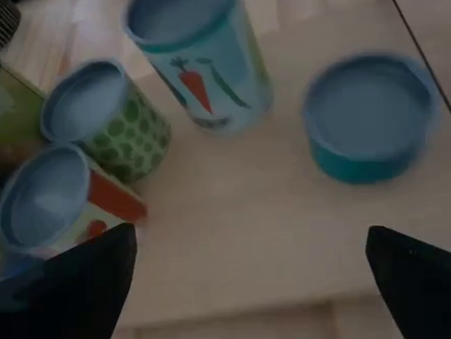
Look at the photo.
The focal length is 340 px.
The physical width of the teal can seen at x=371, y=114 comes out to 0.06 meters.
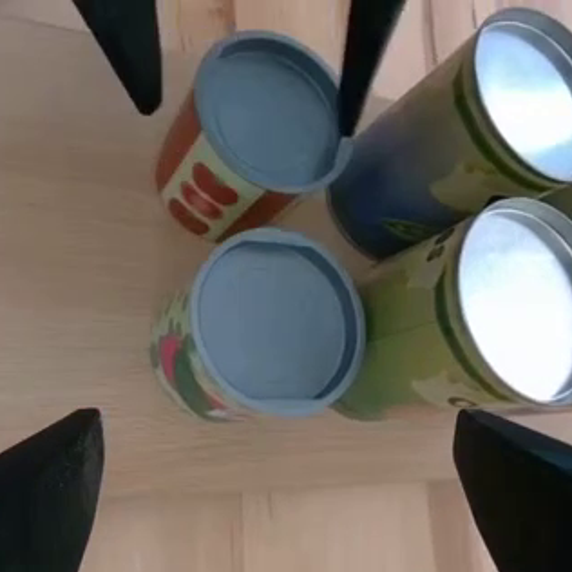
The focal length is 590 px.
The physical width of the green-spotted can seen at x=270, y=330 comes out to 0.07 meters.
